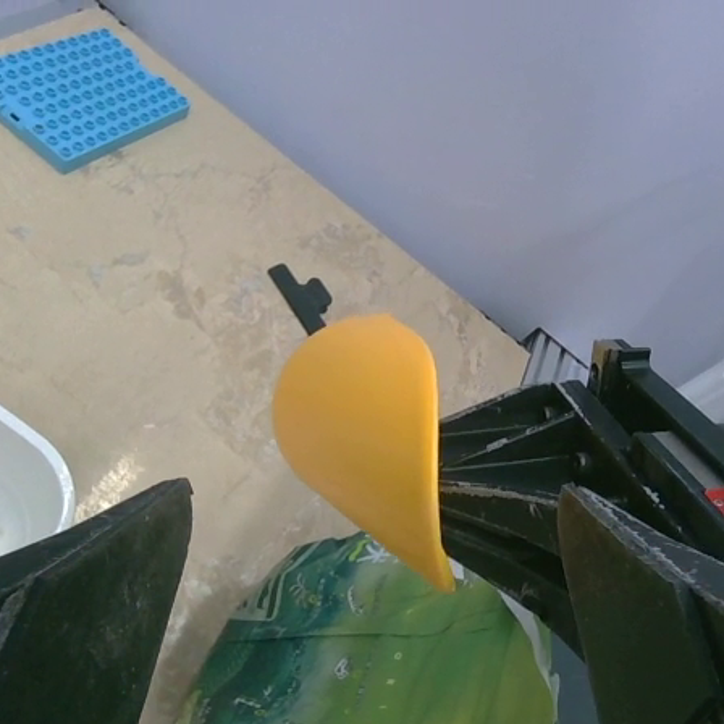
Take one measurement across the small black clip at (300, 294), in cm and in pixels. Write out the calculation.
Real size ≈ 4.8 cm
Opposite edges: (287, 304), (321, 281)
Size in the image = √((321 − 287)² + (304 − 281)²) = 41 px
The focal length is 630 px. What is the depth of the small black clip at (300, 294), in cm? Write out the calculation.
Depth = focal length × real size / size in the image = 630 × 4.8 / 41 = 73.8 cm
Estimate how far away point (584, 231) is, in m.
0.787
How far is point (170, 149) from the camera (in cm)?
70.5
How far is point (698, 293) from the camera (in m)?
0.788
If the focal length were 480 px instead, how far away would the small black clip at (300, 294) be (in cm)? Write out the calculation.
Depth = focal length × real size / size in the image = 480 × 4.8 / 41 = 56.2 cm
